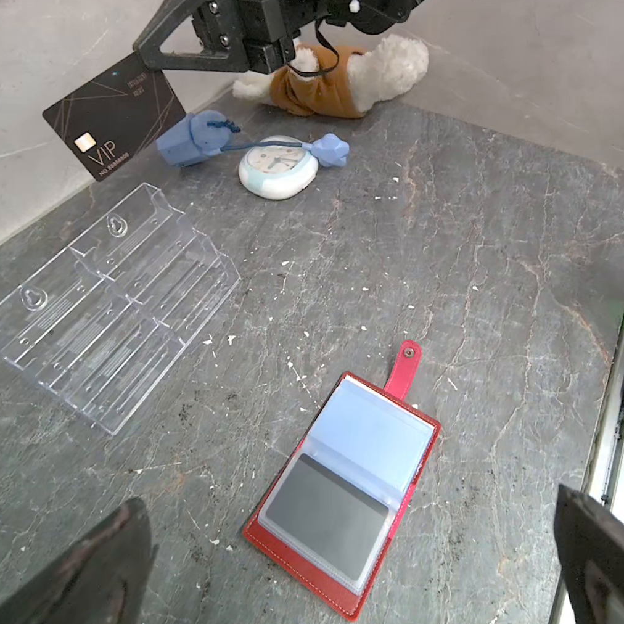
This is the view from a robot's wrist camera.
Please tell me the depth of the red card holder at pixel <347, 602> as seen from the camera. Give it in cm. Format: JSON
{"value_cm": 29.9}
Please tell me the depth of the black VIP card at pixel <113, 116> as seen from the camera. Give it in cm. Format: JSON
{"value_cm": 29.7}
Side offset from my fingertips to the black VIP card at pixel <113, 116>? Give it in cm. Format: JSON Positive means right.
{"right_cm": -17.1}
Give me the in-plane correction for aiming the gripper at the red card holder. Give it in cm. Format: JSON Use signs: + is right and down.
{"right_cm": -0.5, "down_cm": 23.6}
